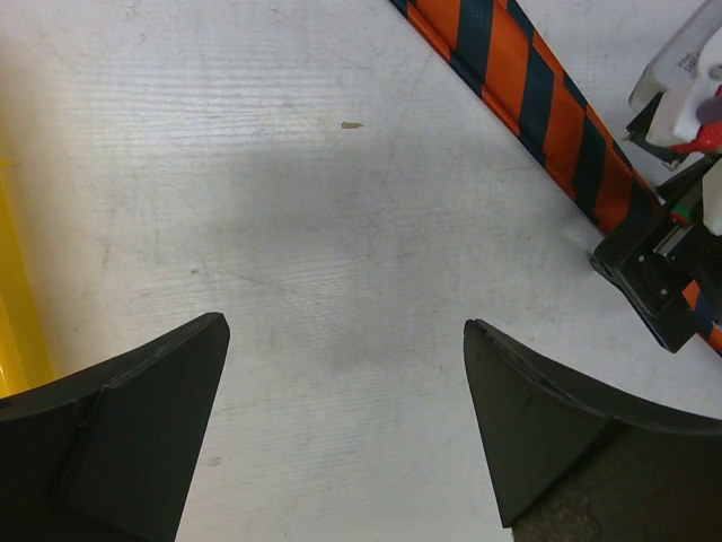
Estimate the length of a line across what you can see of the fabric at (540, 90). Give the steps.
Physical span: about 4.7 cm
Edges: (505, 123), (563, 70)
Apparent span = sqrt((563 - 505)^2 + (123 - 70)^2) = 79 px
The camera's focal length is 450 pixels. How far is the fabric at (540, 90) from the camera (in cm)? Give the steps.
Distance from the camera = focal length * physical span / apparent span = 450 * 4.7 / 79 = 26.8 cm
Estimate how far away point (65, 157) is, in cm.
22.9
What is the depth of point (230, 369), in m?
0.279
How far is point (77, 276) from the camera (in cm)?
24.6
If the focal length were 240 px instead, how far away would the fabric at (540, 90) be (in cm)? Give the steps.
Distance from the camera = focal length * physical span / apparent span = 240 * 4.7 / 79 = 14.3 cm
